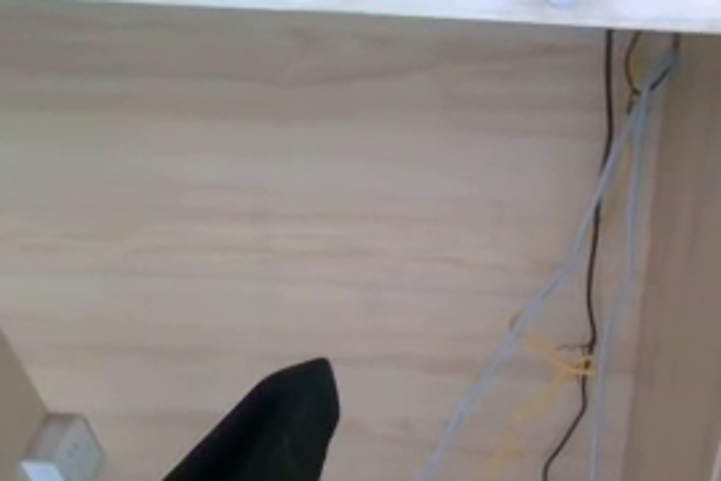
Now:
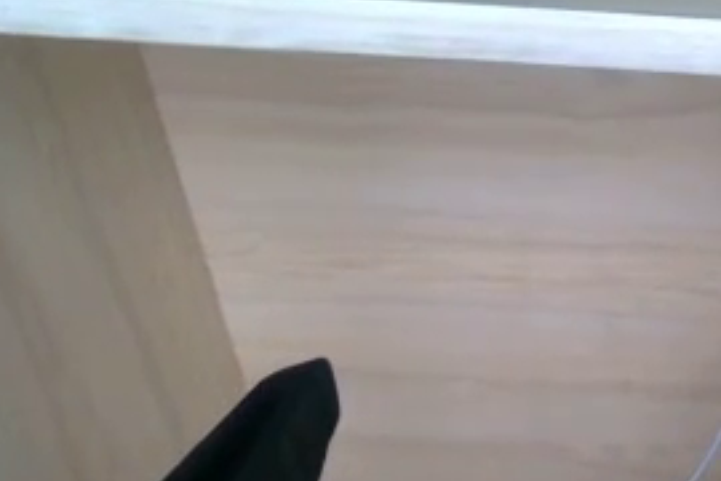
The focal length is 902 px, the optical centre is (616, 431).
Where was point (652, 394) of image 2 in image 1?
[428, 367]
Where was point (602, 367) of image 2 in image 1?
[370, 340]
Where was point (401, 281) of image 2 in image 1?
[148, 253]
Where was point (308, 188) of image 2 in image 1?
[31, 158]
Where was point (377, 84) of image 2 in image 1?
[73, 51]
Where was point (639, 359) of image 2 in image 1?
[405, 331]
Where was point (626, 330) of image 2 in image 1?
[385, 301]
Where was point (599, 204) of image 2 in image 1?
[325, 173]
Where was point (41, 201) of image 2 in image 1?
out of view
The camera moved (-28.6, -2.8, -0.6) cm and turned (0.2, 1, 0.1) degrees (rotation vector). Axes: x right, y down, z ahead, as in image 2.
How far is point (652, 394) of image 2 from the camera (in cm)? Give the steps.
In image 1: (428, 367)
Lens distortion: small
With the camera's turn undone = (428, 367) rotated by (-0.2, -1, -0.1) degrees = (411, 370)
Shift in x = 411 - 652 = -241 px
Pixels from centre = 411 - 616 = -205 px
Depth = (focal length * move right - pixels from centre * move ahead) / shift = (902 * (-28.6) - (-205) * (-0.6)) / (-241) = (-25797.2 - 123) / (-241) = -25920.2 / (-241) = 107.6 cm
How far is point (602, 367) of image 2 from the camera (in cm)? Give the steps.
In image 1: (370, 340)
Lens distortion: small
With the camera's turn undone = (370, 340) rotated by (-0.2, -1, -0.1) degrees = (353, 343)
Shift in x = 353 - 602 = -249 px
Pixels from centre = 353 - 616 = -263 px
Depth = (focal length * move right - pixels from centre * move ahead) / shift = (902 * (-28.6) - (-263) * (-0.6)) / (-249) = (-25797.2 - 157.8) / (-249) = -25955 / (-249) = 104.2 cm
